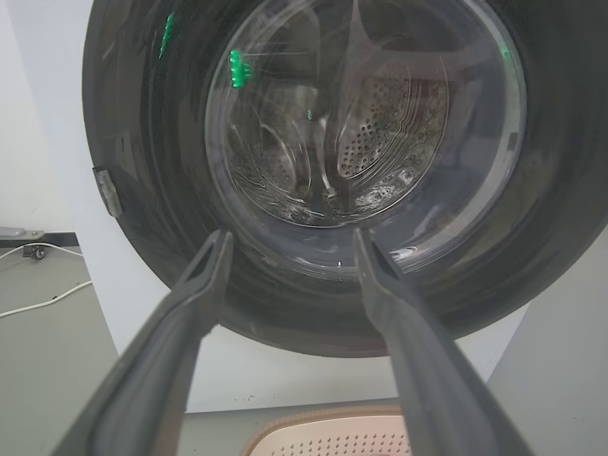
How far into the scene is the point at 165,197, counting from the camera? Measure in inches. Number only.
11.7
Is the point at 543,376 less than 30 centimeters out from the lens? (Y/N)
N.
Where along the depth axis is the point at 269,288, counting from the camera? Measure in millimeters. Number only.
371
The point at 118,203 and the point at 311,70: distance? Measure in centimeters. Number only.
22.5
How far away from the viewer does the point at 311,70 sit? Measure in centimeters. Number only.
30.7
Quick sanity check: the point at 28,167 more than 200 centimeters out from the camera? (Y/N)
N.
